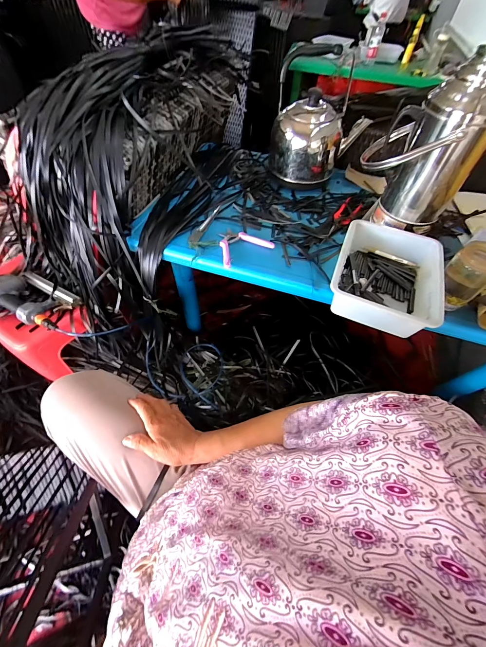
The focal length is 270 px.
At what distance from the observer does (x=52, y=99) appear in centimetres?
60.6

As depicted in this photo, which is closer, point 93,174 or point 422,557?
point 422,557

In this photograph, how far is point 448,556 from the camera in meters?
0.128

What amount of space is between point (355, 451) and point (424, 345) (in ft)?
3.784

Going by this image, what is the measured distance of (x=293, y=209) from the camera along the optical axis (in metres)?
0.800

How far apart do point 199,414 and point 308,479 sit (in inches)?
27.76

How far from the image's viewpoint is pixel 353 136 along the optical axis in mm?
821

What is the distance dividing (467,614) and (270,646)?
92 mm

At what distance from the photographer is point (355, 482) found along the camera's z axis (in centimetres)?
17.4

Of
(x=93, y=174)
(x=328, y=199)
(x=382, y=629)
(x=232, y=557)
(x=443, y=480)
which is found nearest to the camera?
(x=382, y=629)

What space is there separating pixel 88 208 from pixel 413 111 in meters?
0.723

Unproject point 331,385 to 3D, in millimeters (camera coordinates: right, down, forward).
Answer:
(296, 208, 914)

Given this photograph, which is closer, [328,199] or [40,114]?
[40,114]

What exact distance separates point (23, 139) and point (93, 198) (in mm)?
238

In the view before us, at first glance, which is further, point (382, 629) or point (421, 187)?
point (421, 187)

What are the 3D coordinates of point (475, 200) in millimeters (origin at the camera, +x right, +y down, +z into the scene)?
(716, -380, 841)

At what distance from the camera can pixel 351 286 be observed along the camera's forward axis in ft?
2.018

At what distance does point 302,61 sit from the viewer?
190.0 cm

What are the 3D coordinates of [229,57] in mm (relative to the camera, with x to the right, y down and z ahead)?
(-45, -857, 877)

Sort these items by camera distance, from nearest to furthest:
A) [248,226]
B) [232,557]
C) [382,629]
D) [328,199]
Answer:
[382,629] → [232,557] → [248,226] → [328,199]

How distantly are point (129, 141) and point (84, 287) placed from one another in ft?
1.263

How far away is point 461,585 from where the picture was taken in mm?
121

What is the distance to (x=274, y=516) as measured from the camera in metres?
0.211
